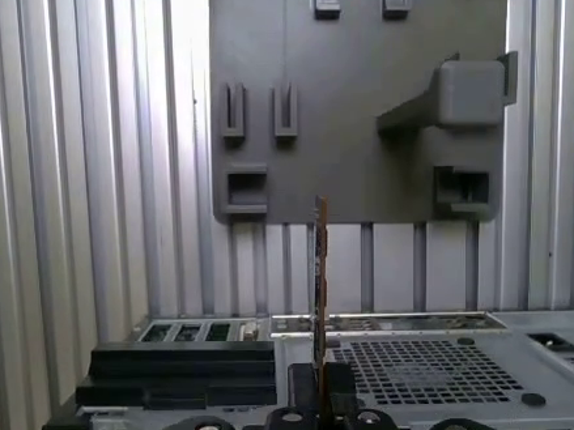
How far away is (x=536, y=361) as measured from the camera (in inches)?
10.92

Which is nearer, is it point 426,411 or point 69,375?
point 426,411

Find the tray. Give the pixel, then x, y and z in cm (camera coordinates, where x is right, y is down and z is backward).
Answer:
[356, 68], at (4.7, -10.0, -35.9)

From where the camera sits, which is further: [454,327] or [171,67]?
[171,67]

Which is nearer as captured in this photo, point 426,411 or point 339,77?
point 426,411

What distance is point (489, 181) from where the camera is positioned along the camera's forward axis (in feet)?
1.097

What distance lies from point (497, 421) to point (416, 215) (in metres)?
0.180

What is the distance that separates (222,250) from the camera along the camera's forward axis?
1.224ft

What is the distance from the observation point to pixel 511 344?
11.91 inches

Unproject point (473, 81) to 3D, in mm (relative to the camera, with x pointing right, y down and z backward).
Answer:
(81, -58, -229)

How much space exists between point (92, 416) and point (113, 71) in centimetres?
24.1

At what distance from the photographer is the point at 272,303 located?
37.6cm

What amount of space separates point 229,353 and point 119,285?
0.524 ft

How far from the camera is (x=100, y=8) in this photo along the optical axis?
14.16 inches

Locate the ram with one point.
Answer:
(319, 265)

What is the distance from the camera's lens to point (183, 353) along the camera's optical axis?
24.3 centimetres

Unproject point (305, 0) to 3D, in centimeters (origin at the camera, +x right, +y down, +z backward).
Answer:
(1.2, -14.4, -35.4)

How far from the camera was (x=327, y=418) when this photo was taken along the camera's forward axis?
0.413ft

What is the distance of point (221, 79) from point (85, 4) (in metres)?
0.108
